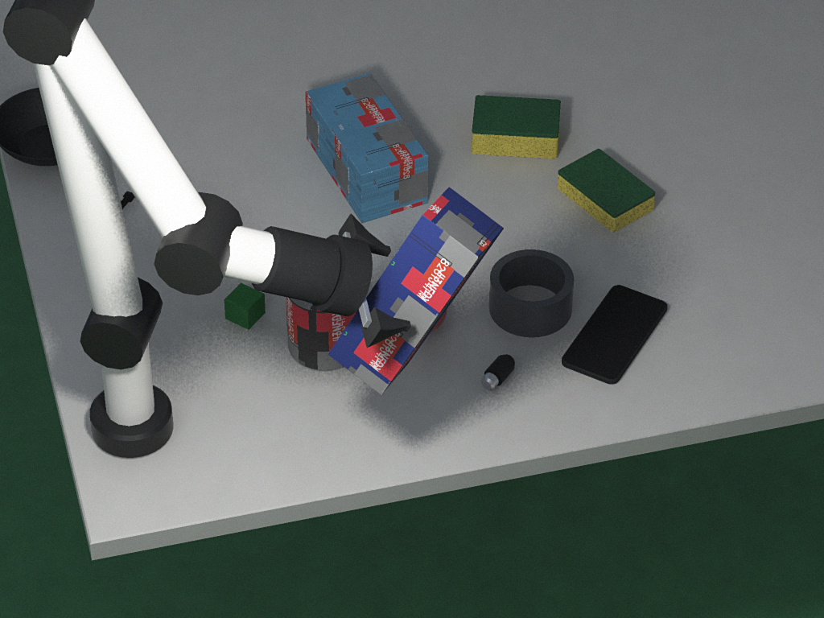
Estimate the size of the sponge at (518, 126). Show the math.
Real span ≈ 10.5 cm
Edges: (472, 124), (558, 129)
Span in pixels = √((558 − 472)² + (129 − 124)²) = 86 px
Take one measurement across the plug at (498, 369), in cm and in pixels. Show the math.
Real span ≈ 4.9 cm
Edges: (484, 387), (511, 356)
Span in pixels = √((511 − 484)² + (387 − 356)²) = 41 px
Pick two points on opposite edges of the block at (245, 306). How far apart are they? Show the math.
Real span ≈ 4.6 cm
Edges: (226, 297), (262, 314)
Span in pixels = √((262 − 226)² + (314 − 297)²) = 40 px
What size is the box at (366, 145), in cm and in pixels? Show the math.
Real span ≈ 18.7 cm
Edges: (327, 85), (407, 208)
Span in pixels = √((407 − 327)² + (208 − 85)²) = 147 px
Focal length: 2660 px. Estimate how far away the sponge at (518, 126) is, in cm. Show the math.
Depth = focal length × real span ÷ span in pixels = 2660 × 10.5 ÷ 86 = 324.8 cm
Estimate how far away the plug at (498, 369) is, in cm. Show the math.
Depth = focal length × real span ÷ span in pixels = 2660 × 4.9 ÷ 41 = 317.9 cm
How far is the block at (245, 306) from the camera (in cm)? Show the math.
Depth = focal length × real span ÷ span in pixels = 2660 × 4.6 ÷ 40 = 305.9 cm
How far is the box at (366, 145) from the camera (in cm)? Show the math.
Depth = focal length × real span ÷ span in pixels = 2660 × 18.7 ÷ 147 = 338.4 cm
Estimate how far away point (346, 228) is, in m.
2.733
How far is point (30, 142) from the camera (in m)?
3.290
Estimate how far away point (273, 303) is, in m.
3.094
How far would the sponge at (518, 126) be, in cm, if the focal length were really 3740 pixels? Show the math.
Depth = focal length × real span ÷ span in pixels = 3740 × 10.5 ÷ 86 = 456.6 cm
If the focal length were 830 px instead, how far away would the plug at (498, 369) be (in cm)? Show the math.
Depth = focal length × real span ÷ span in pixels = 830 × 4.9 ÷ 41 = 99.2 cm
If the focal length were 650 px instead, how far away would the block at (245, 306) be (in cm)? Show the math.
Depth = focal length × real span ÷ span in pixels = 650 × 4.6 ÷ 40 = 74.7 cm
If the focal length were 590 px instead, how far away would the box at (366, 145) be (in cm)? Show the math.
Depth = focal length × real span ÷ span in pixels = 590 × 18.7 ÷ 147 = 75.1 cm
